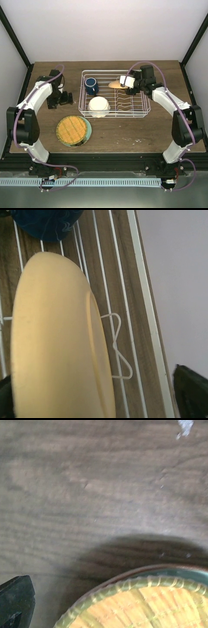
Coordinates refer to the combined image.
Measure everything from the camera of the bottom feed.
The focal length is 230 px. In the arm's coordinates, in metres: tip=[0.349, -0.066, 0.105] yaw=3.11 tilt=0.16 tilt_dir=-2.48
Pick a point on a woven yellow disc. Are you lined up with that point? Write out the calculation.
Woven yellow disc: pixel (145, 613)
Where the gripper would land: (122, 510)
Error right in the image ≈ 0.016 m
Error up in the image ≈ -0.091 m
Image right, in the arm's axes = (cos(yaw), sin(yaw)) = (cos(3.11), sin(3.11)) = (-1.000, 0.032)
Image up, in the arm's axes = (-sin(yaw), cos(yaw)) = (-0.032, -1.000)
Move = error right · image right + error up · image up = 0.016 · (-1.000, 0.032) + (-0.091) · (-0.032, -1.000) = (-0.013, 0.092) m
Target = tip + move = (0.349, -0.066) + (-0.013, 0.092) = (0.336, 0.026) m
Length of the move = √((-0.013)² + 0.092²) = 0.093 m
Lined up (within 0.02 m)? 0.093 ≥ 0.02, so no
